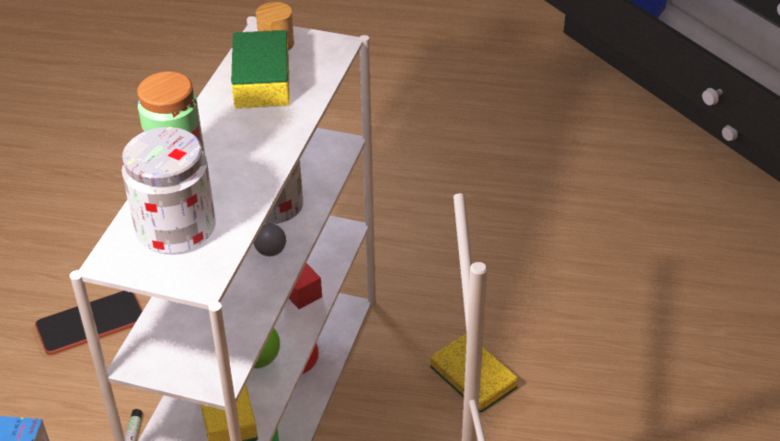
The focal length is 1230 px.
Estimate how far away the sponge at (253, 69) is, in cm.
142.4
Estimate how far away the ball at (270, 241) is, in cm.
146.1
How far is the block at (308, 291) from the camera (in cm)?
165.1
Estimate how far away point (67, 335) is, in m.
1.826
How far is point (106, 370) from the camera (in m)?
1.345
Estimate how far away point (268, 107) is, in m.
1.444
